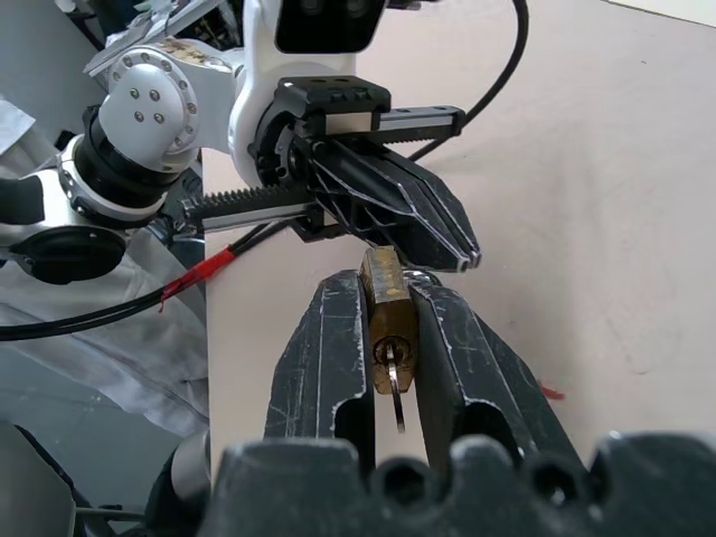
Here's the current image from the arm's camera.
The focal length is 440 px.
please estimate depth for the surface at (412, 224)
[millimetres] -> 126 mm
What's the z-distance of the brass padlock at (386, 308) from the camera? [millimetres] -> 84 mm
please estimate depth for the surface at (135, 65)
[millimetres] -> 222 mm
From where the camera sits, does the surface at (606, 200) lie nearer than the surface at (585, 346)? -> no
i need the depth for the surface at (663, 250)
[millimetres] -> 198 mm
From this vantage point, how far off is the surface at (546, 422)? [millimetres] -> 61 mm
